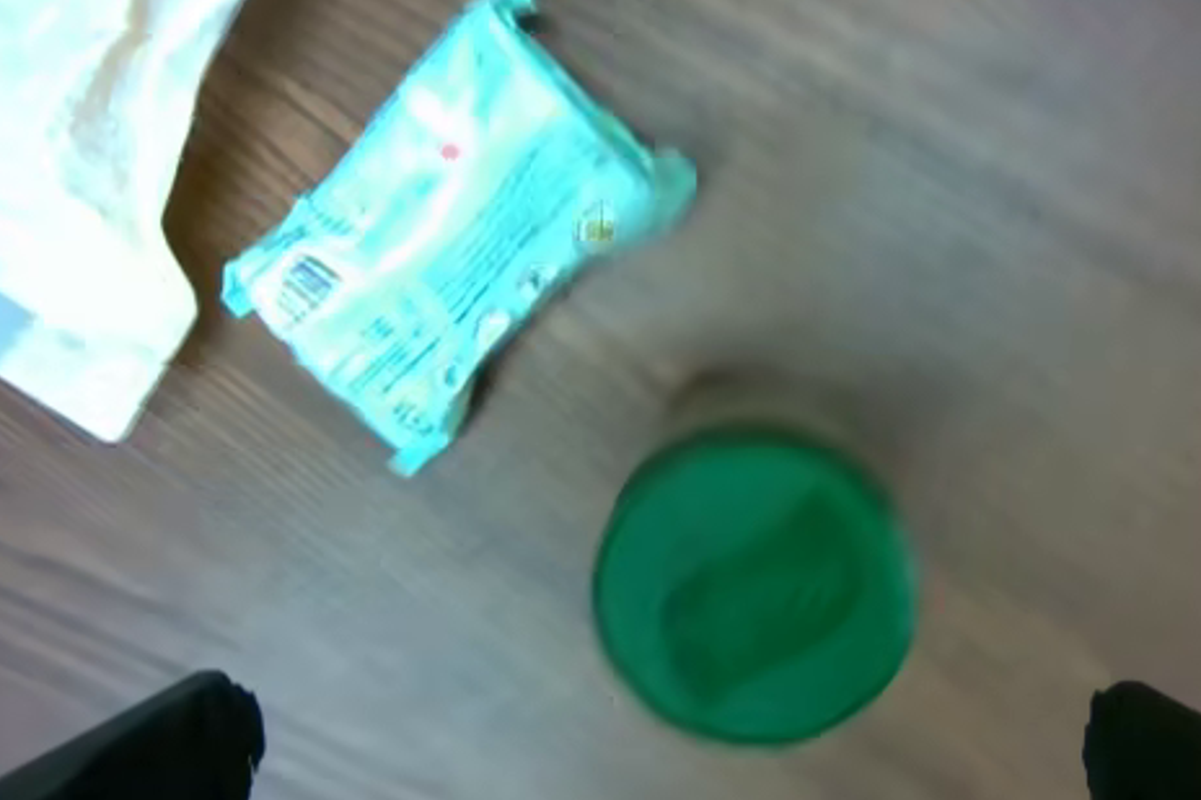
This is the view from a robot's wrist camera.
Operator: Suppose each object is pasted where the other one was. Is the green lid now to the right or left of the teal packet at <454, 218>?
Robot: Left
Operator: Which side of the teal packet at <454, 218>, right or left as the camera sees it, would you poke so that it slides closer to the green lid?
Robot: Left
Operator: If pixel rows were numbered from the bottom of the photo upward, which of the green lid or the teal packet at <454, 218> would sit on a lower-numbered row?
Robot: The green lid
